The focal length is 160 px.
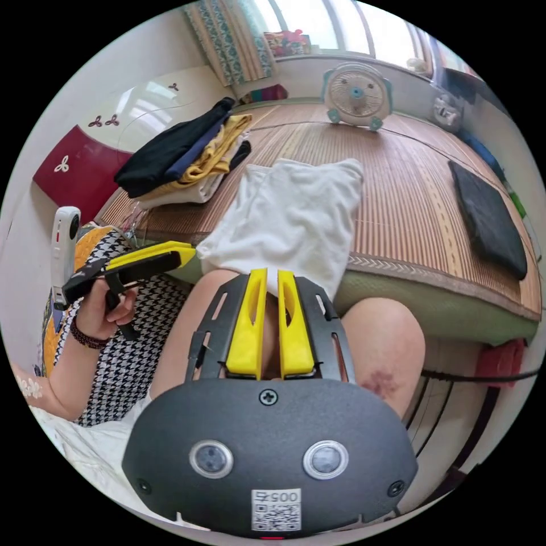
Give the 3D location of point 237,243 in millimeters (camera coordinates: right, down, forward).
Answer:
(-70, -60, 288)

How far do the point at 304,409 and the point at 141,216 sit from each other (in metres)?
0.700

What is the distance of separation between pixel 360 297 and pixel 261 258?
182 millimetres

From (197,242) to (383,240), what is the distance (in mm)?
377

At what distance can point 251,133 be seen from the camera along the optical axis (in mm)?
556

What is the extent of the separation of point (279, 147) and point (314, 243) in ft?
1.293

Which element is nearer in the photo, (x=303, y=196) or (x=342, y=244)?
(x=342, y=244)

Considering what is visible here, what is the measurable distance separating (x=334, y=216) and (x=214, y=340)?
0.289m

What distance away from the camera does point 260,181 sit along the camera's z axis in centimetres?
34.4

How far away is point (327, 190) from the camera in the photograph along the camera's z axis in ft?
0.974

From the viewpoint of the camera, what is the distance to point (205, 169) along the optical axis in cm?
28.6

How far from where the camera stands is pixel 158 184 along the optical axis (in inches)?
9.76

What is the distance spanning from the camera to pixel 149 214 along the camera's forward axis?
17.26 inches

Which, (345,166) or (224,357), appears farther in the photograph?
(345,166)

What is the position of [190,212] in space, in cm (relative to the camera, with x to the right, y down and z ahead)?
(-23.7, -17.7, 39.0)

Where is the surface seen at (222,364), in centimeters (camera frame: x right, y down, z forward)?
(-2.3, 3.8, 6.1)

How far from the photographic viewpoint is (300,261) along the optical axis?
0.259 m

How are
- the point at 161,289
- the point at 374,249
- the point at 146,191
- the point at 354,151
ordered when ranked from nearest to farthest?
the point at 374,249 < the point at 146,191 < the point at 354,151 < the point at 161,289

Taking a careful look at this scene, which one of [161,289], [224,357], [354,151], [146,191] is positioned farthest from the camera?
[161,289]

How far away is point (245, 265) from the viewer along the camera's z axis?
268mm

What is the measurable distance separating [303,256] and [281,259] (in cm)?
3.8

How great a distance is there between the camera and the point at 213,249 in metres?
0.291

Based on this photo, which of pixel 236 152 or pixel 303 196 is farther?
pixel 236 152
